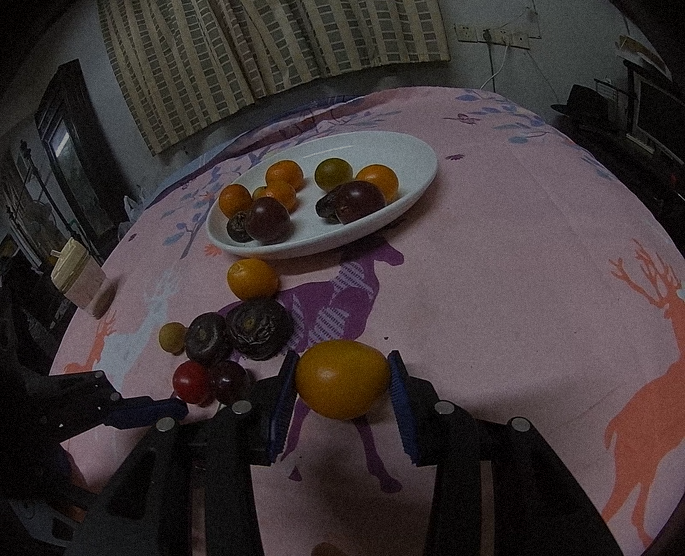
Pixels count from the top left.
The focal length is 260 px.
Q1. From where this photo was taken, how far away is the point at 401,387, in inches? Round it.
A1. 4 inches.

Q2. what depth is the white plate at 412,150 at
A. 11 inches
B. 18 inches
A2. A

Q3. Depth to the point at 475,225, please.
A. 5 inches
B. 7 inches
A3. B

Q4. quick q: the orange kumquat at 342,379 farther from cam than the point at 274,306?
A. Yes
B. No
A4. B

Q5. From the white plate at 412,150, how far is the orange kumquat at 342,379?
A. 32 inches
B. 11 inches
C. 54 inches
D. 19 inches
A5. B

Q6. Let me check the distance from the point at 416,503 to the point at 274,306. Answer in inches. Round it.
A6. 6 inches.

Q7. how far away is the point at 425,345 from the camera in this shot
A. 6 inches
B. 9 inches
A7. A

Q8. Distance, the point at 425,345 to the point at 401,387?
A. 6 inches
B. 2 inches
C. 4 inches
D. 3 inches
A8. B

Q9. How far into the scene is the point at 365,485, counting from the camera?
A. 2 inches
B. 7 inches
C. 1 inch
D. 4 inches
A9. D

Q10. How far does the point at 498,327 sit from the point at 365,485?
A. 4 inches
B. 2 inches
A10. A

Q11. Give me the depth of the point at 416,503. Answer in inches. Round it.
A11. 4 inches.

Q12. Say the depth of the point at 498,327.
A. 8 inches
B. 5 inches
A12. B

